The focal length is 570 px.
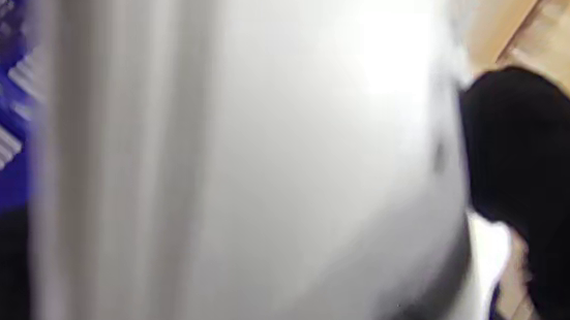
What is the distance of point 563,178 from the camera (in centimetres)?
7.5

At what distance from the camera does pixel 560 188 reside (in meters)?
0.075

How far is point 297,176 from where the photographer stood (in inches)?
2.78

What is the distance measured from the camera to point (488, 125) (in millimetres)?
87

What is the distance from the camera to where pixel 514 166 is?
82 millimetres

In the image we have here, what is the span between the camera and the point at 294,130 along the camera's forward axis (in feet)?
0.233

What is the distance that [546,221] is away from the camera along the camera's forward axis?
7.5 cm
